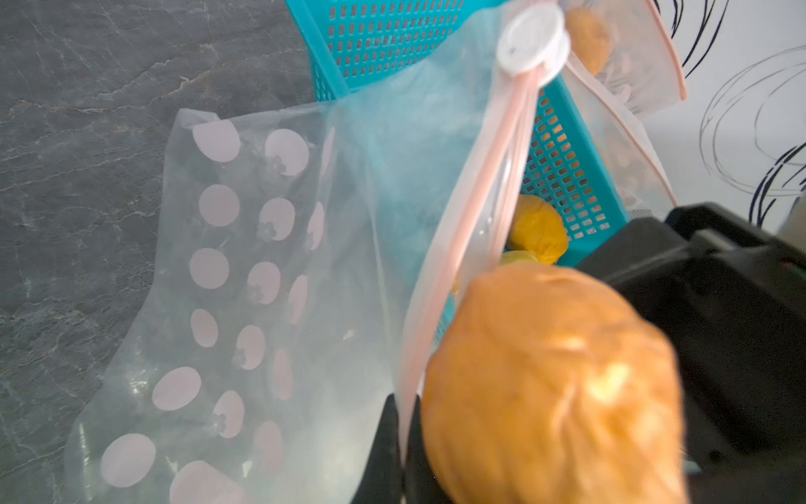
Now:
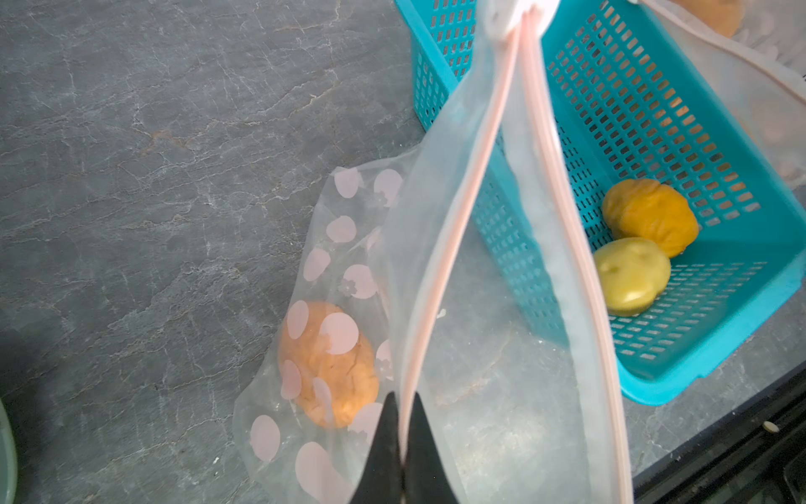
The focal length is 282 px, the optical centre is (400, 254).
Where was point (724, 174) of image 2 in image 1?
[588, 197]
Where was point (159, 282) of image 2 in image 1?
out of view
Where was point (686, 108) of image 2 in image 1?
[565, 136]
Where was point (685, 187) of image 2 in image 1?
[561, 204]
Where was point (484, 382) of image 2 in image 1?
hidden
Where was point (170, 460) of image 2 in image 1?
out of view
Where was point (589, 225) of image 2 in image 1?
hidden
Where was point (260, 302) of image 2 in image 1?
[118, 349]
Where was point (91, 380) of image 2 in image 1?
out of view
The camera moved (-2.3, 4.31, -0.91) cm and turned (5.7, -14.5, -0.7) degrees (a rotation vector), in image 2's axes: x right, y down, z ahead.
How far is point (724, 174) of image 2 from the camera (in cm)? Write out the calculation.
Match in image 1: (588, 197)
Lens distortion: small
Corrected for the turn = (588, 197) rotated by (-5.7, 14.5, 0.7) degrees = (711, 219)
Parallax in y = 219 - 174 = 45 px
Pixels from centre = 219 - 254 = -35 px
Depth = (focal length * move down - pixels from centre * move ahead) / parallax = (282 * 4.31 - (-35) * (-0.91)) / 45 = (1215.42 - 31.85) / 45 = 1183.57 / 45 = 26.3 cm
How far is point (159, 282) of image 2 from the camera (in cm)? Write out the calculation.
Match in image 1: out of view, so can't triangulate
Depth by eye ≈ 22.9 cm
